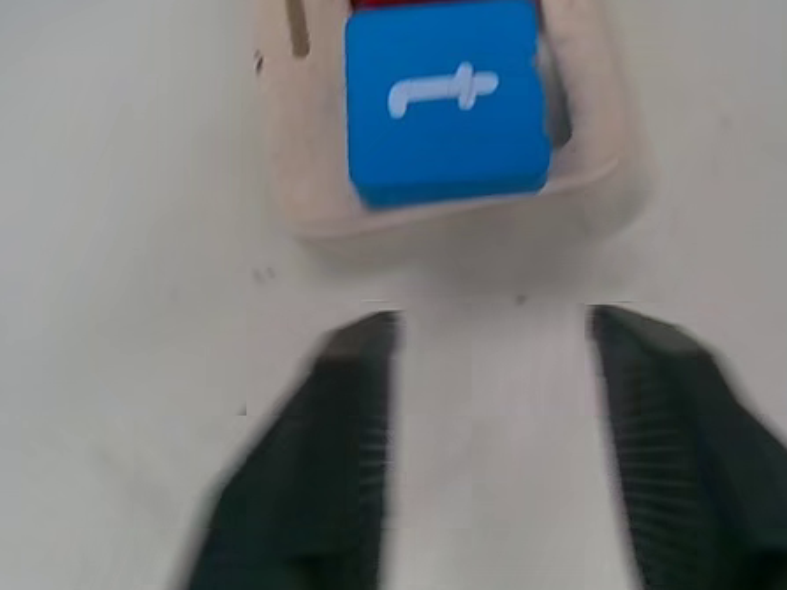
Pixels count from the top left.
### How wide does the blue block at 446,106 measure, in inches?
1.3 in

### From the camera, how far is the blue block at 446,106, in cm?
11.7 cm

